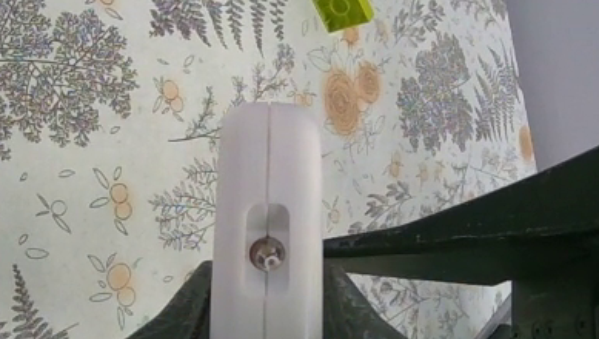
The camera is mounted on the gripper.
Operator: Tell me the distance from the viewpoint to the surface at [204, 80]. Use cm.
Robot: 34.4 cm
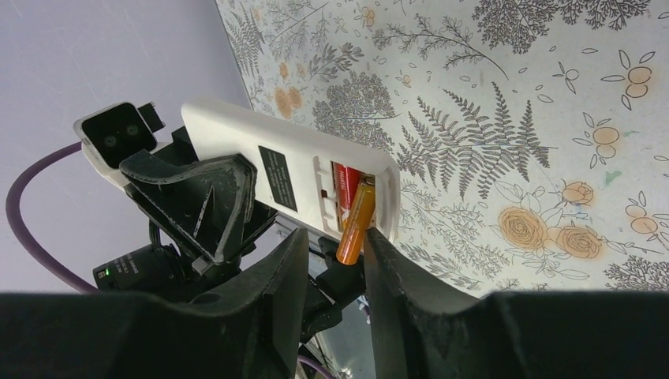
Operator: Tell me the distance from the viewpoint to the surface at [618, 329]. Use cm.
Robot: 3.1 cm
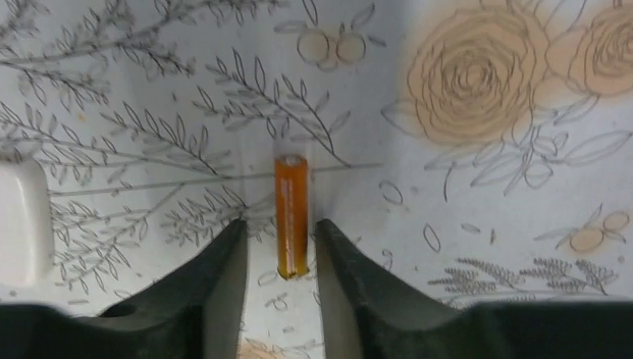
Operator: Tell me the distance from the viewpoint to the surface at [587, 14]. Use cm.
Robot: 12.5 cm
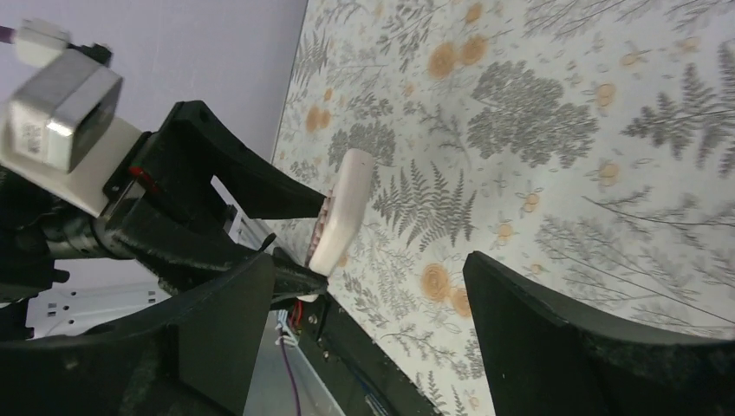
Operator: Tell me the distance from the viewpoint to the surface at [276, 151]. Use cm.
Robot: 73.0 cm
